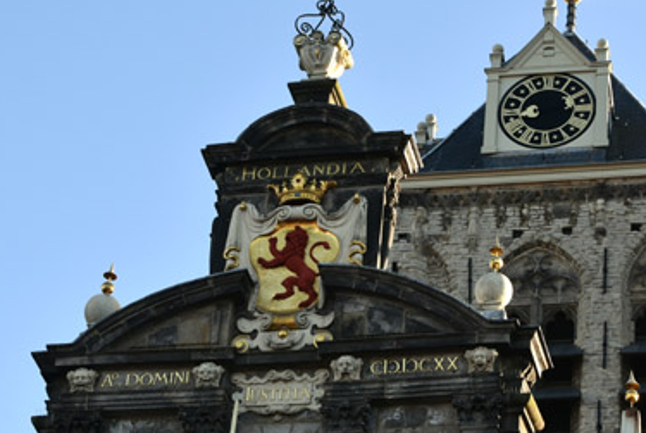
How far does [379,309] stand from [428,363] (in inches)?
47.9

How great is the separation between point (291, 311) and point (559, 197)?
26821mm

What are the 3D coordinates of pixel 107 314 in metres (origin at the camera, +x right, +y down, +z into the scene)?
(-2.92, 1.33, 36.13)

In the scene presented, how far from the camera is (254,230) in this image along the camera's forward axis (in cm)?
3675

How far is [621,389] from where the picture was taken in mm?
57696

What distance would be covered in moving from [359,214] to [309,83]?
2914 mm

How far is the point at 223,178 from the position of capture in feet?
124

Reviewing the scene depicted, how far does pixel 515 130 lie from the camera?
64690mm

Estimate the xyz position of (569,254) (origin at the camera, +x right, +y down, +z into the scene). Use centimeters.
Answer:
(561, 86, 6069)

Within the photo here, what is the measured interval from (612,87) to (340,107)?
2940cm

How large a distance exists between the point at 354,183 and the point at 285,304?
228 centimetres

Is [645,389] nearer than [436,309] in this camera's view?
No

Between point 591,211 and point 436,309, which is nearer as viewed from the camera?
point 436,309

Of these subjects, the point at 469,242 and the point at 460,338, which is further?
the point at 469,242

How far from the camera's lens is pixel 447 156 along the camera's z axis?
212 feet

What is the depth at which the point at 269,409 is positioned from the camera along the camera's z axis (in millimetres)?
34736

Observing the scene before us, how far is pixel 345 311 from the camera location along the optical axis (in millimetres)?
35263

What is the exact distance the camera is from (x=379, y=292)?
115 feet

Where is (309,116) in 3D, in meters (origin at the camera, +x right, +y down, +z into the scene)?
(-0.19, -1.41, 37.63)

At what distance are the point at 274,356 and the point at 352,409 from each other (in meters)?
1.42

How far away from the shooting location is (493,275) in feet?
116
